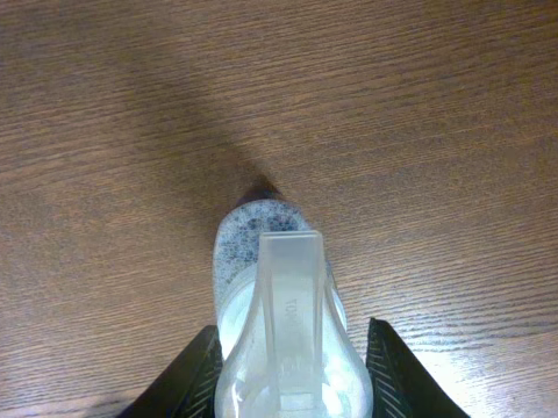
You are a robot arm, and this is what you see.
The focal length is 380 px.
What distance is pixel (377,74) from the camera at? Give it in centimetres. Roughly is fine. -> 24
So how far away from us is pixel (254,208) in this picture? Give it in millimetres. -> 145
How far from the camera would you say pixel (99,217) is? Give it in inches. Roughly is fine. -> 9
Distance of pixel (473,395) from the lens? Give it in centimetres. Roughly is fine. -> 26
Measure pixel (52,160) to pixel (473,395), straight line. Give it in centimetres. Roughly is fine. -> 32
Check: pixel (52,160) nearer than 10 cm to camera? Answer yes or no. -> no
